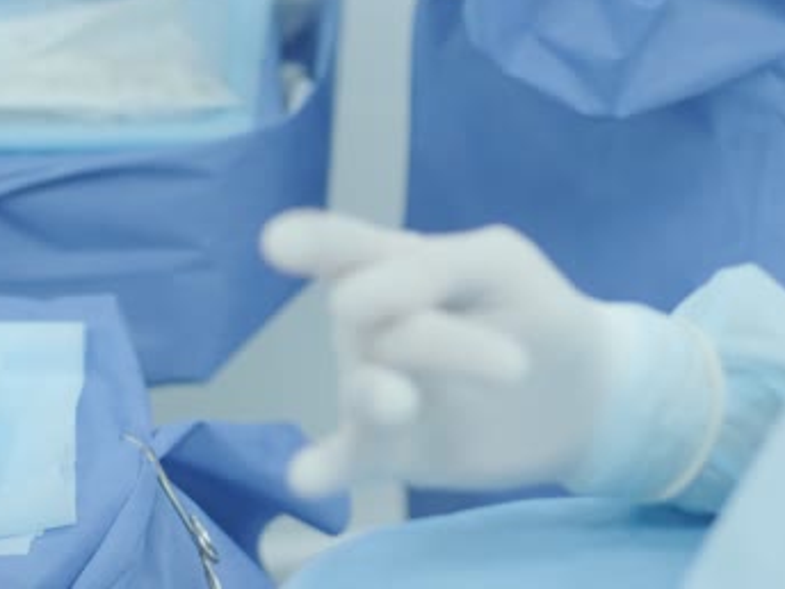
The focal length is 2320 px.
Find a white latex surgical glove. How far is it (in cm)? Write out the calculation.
Pixel: (496, 366)
Edges: (268, 256), (715, 434)
Span in the image = √((715 - 268)² + (434 - 256)²) = 481 px
Actual span ≈ 22.0 cm
Distance from the camera = focal length × actual span / span in the image = 2320 × 22.0 / 481 = 106.1 cm
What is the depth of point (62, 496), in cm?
133.2
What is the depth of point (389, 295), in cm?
99.3
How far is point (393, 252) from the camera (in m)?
1.01
